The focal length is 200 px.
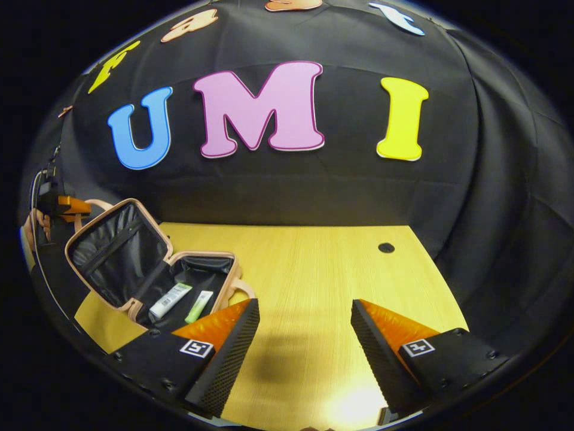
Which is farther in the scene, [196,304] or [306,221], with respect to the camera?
[306,221]

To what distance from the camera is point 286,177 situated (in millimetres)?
574

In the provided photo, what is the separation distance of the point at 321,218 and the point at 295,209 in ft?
0.343

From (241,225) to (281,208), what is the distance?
21.6 cm

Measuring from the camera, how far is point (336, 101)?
16.43 inches

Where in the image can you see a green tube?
(199, 306)

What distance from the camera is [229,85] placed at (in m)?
0.395

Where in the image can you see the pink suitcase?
(156,263)

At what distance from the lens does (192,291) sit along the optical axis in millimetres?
445

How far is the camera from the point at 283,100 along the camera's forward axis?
423 millimetres

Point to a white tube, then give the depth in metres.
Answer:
(169, 300), 0.382 metres

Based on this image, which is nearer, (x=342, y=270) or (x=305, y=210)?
(x=342, y=270)

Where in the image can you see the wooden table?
(311, 269)

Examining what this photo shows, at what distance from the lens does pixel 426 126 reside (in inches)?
16.46

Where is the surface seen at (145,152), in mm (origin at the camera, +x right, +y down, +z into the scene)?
(-517, -260, 518)

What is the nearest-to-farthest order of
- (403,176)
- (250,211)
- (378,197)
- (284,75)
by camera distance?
1. (284,75)
2. (403,176)
3. (378,197)
4. (250,211)

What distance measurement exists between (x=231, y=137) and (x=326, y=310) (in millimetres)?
570

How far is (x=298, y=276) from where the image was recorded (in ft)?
1.632

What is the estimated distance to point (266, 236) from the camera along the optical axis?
0.691 meters

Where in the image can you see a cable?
[39,263]

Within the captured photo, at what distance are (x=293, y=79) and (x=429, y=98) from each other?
42.1cm

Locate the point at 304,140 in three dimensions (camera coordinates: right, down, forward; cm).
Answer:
(4.4, -23.4, 49.0)
